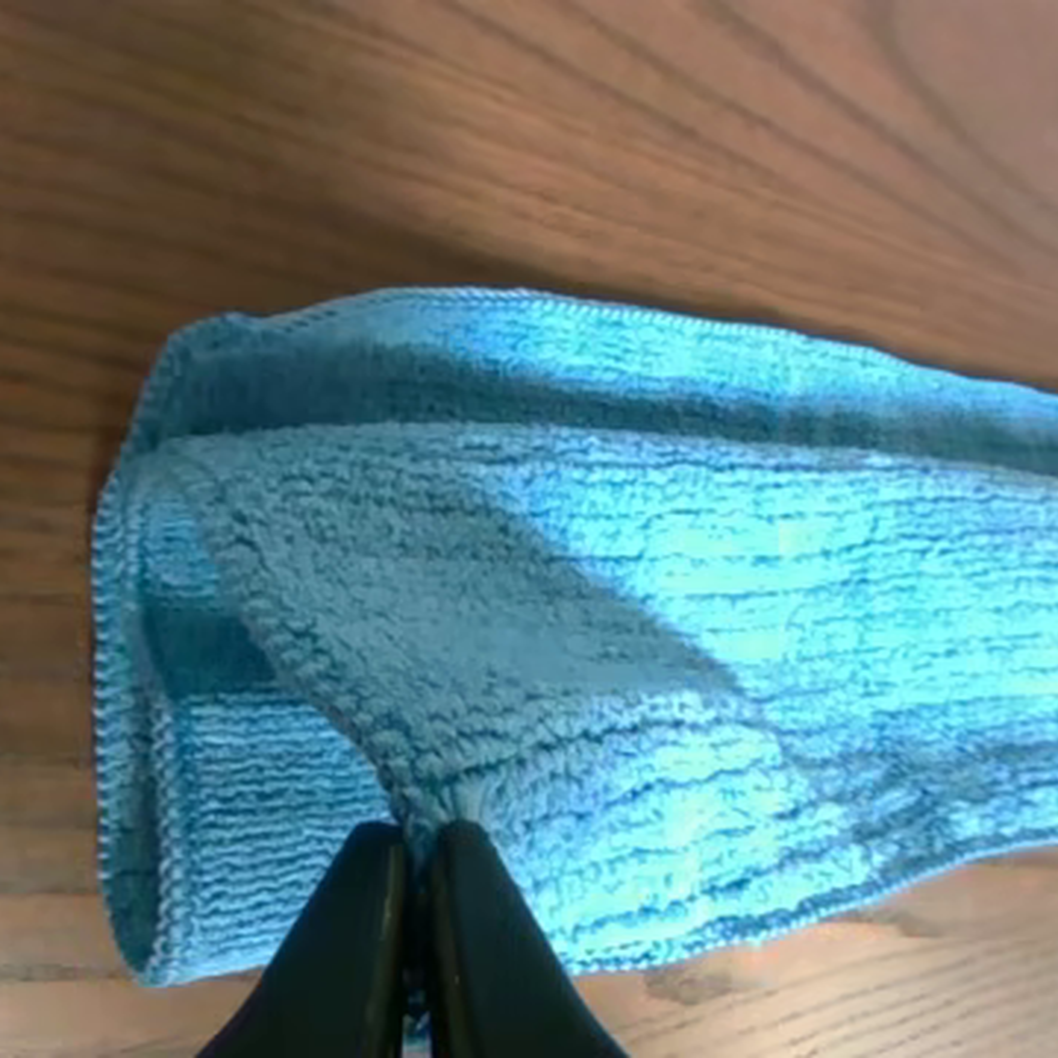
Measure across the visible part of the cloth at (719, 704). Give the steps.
True size: about 12.3 cm
Edges: (709, 324), (726, 941)
Size in pixels = sqrt((726 - 709)^2 + (941 - 324)^2) = 617 px
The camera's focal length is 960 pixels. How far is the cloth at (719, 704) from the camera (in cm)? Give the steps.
Distance from the camera = focal length * true size / size in pixels = 960 * 12.3 / 617 = 19.1 cm
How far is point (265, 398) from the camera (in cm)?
15.5
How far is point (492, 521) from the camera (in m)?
0.154
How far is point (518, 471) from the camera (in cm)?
15.8
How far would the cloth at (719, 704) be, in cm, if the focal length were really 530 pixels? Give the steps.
Distance from the camera = focal length * true size / size in pixels = 530 * 12.3 / 617 = 10.6 cm
